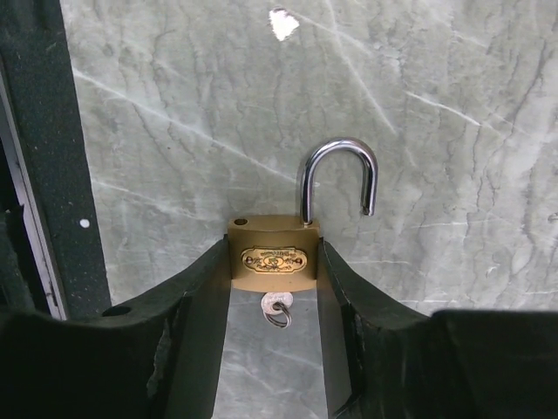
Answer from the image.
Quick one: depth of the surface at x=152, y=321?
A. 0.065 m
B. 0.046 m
A
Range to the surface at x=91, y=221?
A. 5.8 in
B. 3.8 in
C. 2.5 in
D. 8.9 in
A
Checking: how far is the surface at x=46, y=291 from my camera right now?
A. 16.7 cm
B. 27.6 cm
A
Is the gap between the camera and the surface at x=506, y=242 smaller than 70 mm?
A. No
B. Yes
A
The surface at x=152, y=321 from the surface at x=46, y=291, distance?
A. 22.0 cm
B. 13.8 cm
B
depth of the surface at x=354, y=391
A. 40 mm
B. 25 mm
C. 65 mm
C
